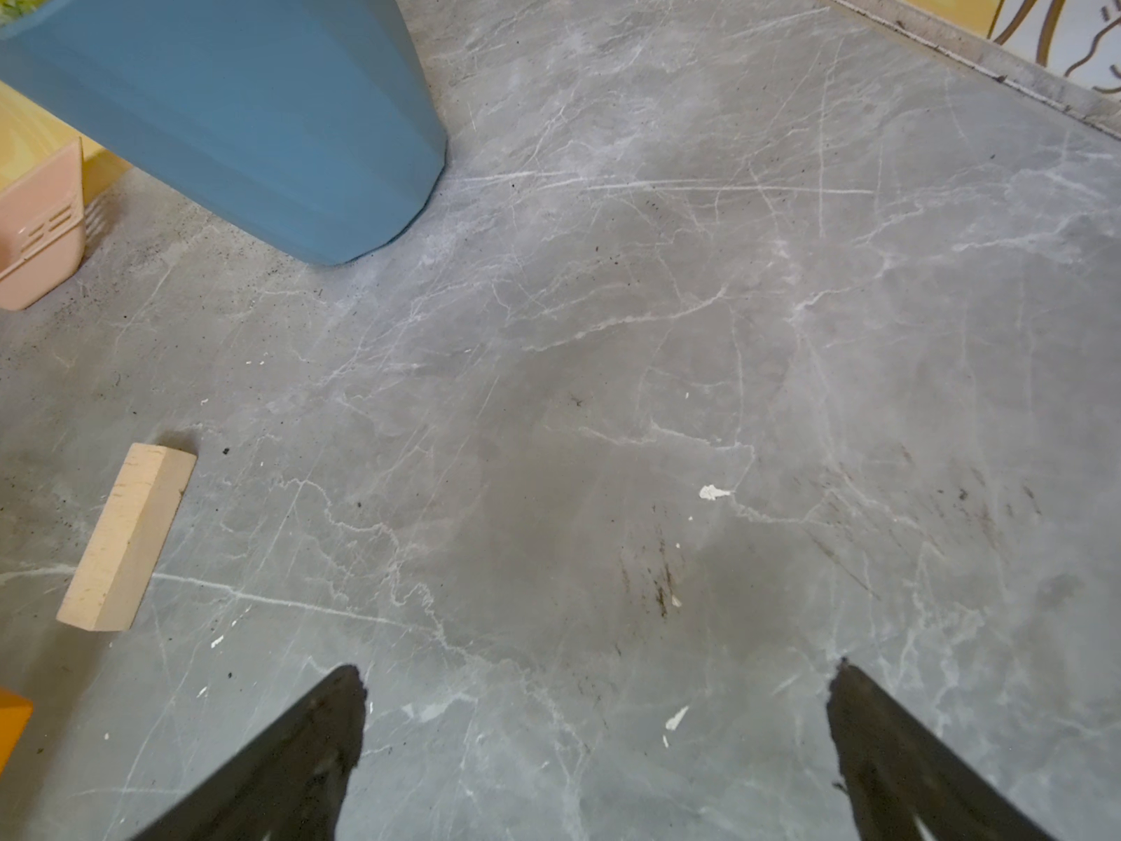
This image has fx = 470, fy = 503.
[INFO] the plain tan wooden bar at (111, 579) measured width: 3.0 centimeters
[INFO] the plain tan wooden bar at (111, 579) distance from lens: 20.3 centimeters
[INFO] the blue plant pot at (265, 103) range from camera: 16.5 centimeters
